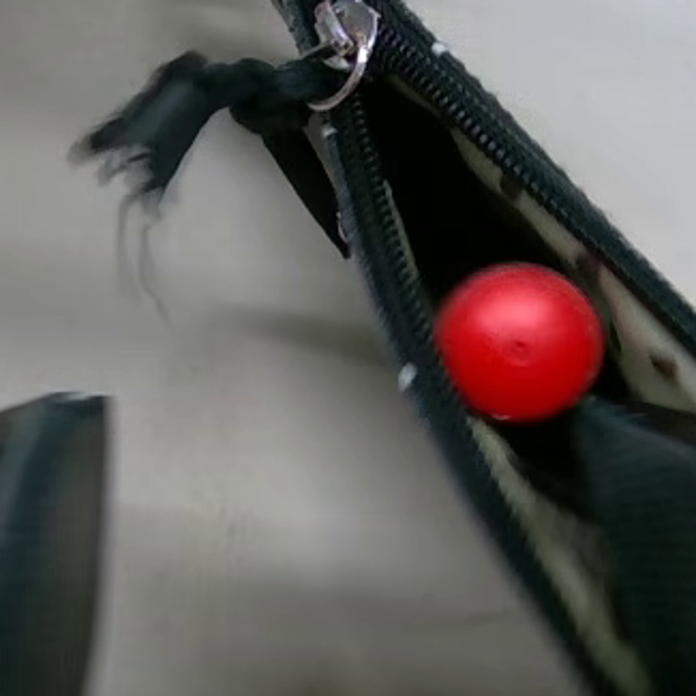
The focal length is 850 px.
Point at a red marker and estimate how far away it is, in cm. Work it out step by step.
Position in the image: (521, 337)
Opposite edges: (485, 269), (555, 411)
Size in pixels = √((555 − 485)² + (411 − 269)²) = 158 px
Physical size ≈ 2.5 cm
Depth = focal length × physical size / size in pixels = 850 × 2.5 / 158 = 13.4 cm
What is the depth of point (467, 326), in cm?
12.9
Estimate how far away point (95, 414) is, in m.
0.090
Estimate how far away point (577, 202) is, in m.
0.135
